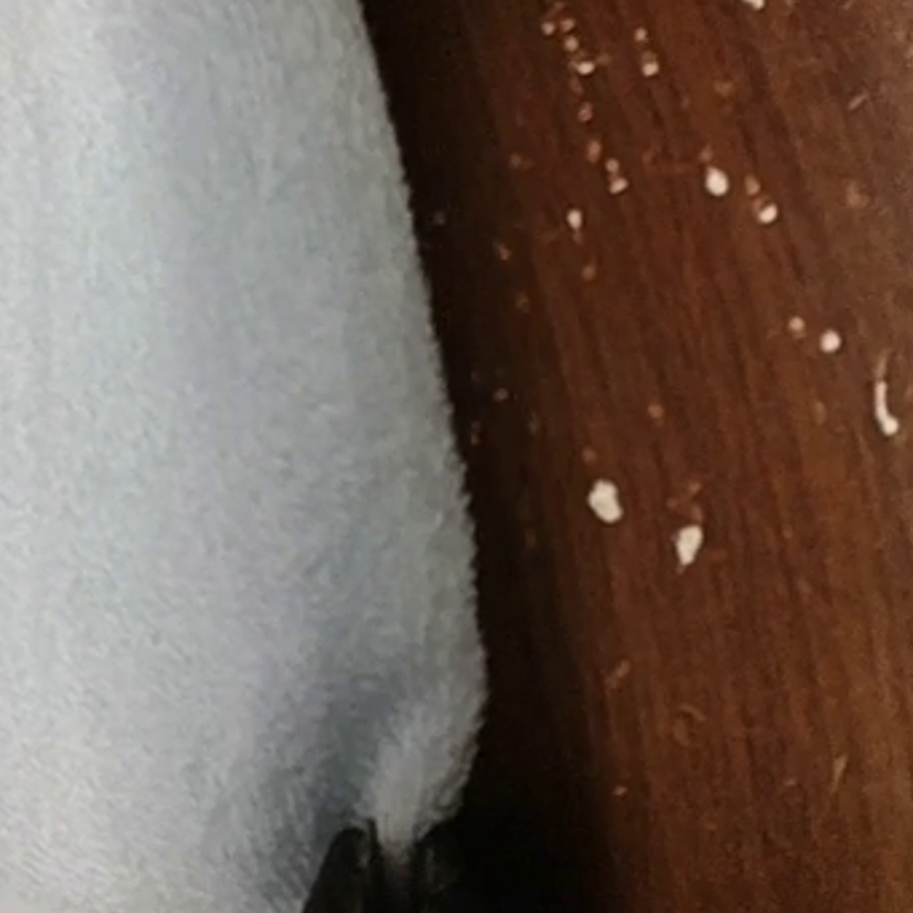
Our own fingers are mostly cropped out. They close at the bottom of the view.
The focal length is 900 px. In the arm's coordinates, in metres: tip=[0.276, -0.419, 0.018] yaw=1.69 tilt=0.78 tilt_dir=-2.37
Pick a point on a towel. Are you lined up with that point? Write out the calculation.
Towel: at (38, 531)
Spot straight below the gripper: (422, 858)
Error right in the picture ≈ -0.050 m
Error up in the picture ≈ 0.038 m
Picture right, in the arm's axes = (cos(yaw), sin(yaw)) = (cos(1.69), sin(1.69)) = (-0.119, 0.993)
Picture up, in the arm's axes = (-sin(yaw), cos(yaw)) = (-0.993, -0.119)
Move = error right × picture right + error up × picture up = -0.050 × (-0.119, 0.993) + 0.038 × (-0.993, -0.119) = (-0.032, -0.054) m
New position = tip + move = (0.276, -0.419) + (-0.032, -0.054) = (0.244, -0.473) m
Length of the move = √((-0.032)² + (-0.054)²) = 0.063 m
Lined up (within 0.02 m)? 0.063 ≥ 0.02, so no
